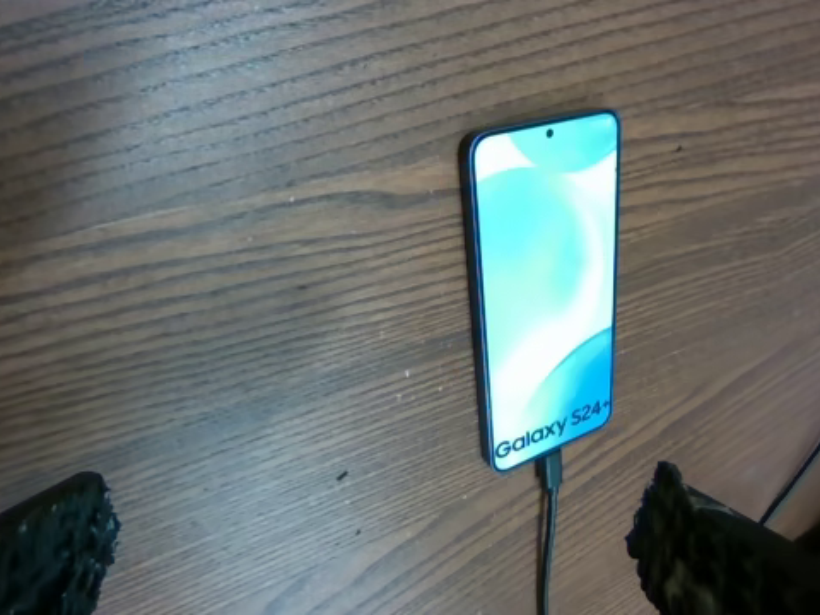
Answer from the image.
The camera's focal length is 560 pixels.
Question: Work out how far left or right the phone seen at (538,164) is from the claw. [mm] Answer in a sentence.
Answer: I'd say 61 mm to the right.

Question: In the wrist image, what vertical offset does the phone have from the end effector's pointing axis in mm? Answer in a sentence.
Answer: Move 27 mm up.

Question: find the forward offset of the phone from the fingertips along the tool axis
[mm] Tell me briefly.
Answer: 150 mm ahead.

